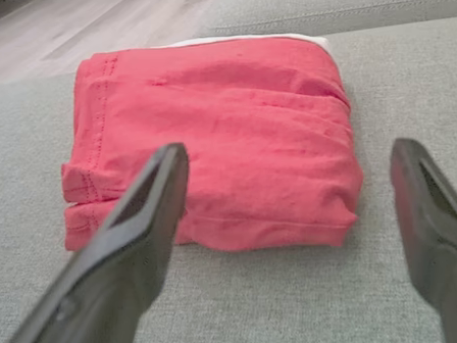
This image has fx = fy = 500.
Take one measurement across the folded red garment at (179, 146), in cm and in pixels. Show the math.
True size ≈ 15.5 cm
Opposite edges: (71, 151), (353, 138)
Apparent size = √((353 − 71)² + (151 − 138)²) = 282 px
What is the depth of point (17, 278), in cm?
26.1
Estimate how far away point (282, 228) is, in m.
0.214
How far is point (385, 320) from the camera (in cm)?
19.9
